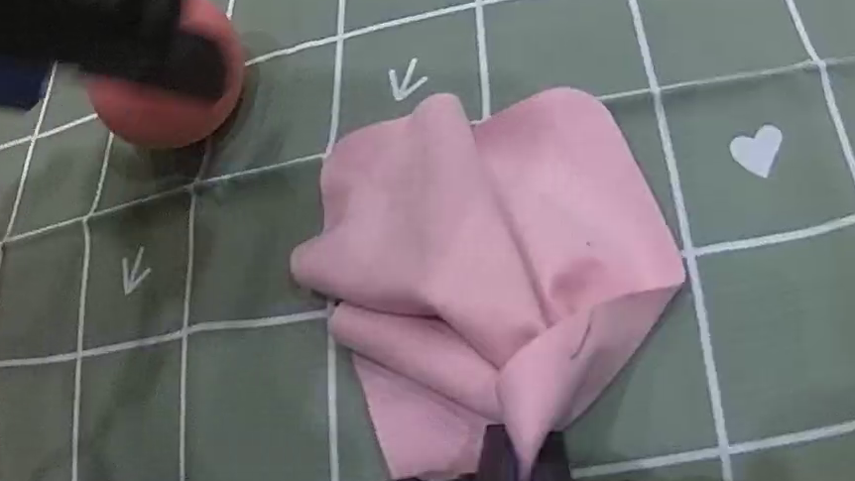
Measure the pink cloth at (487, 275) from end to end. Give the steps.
Physical size ≈ 8.0 cm
Edge pixels: (346, 346), (650, 194)
Size in pixels = √((650 − 346)² + (346 − 194)²) = 340 px
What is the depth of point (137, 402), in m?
0.200
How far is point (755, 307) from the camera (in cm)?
17.6
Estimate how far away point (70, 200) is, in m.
0.237
